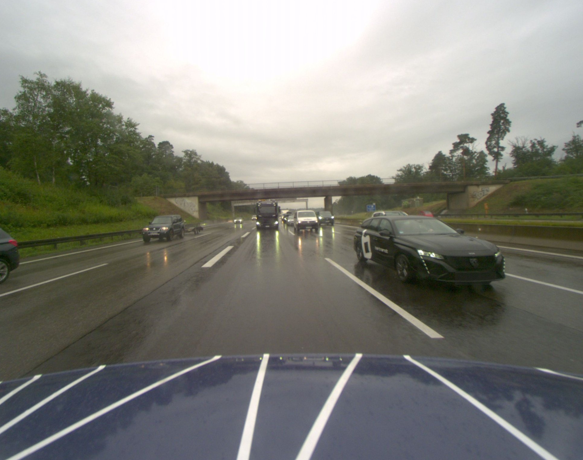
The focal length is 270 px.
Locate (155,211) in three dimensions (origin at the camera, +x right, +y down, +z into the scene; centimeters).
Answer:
(-1689, -228, 3233)

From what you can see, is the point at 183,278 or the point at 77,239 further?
the point at 77,239

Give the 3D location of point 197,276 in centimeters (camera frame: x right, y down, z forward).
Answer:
(-267, 131, 759)

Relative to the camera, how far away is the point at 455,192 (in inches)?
2192

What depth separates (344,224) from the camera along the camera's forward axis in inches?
1504

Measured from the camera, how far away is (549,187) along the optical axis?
40.5m

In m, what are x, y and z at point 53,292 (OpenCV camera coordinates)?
(-5.48, 1.44, 5.89)

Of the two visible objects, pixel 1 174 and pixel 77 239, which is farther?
pixel 1 174

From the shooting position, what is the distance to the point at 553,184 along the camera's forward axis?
3954 cm

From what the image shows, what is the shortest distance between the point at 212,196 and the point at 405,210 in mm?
55390

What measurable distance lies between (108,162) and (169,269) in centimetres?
2568

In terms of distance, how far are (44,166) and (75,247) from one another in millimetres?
12626

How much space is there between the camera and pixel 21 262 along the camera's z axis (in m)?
7.02

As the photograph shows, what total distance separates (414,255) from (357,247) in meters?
2.80

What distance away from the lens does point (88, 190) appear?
85.8ft

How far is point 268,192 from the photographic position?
49.9 m

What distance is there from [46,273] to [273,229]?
23756 millimetres

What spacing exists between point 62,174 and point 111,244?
15436 mm

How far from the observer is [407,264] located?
609 centimetres

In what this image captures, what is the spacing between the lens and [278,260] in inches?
391

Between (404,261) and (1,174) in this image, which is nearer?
(404,261)

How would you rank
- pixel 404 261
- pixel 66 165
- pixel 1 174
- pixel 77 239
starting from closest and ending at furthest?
pixel 404 261 < pixel 77 239 < pixel 1 174 < pixel 66 165

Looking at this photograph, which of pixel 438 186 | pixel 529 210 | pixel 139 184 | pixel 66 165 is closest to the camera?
pixel 66 165
